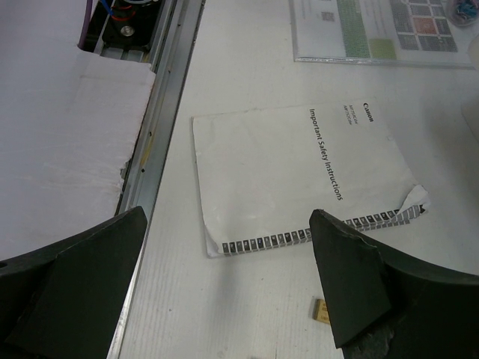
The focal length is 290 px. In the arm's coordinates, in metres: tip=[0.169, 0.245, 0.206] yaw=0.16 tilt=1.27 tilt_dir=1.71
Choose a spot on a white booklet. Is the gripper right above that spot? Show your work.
White booklet: pixel (299, 172)
Going straight down, the gripper lands at: (219, 262)
Gap right in the picture ≈ 0.094 m
Gap up in the picture ≈ 0.108 m
Picture right, in the arm's axes = (cos(yaw), sin(yaw)) = (cos(0.16), sin(0.16)) = (0.987, 0.159)
Picture up, in the arm's axes = (-sin(yaw), cos(yaw)) = (-0.159, 0.987)
Move = gap right · picture right + gap up · picture up = 0.094 · (0.987, 0.159) + 0.108 · (-0.159, 0.987) = (0.076, 0.122) m
Goal = tip + move = (0.169, 0.245) + (0.076, 0.122) = (0.245, 0.367) m
Distance to move = √(0.076² + 0.122²) = 0.144 m
Lined up (within 0.02 m)? 0.144 ≥ 0.02, so no
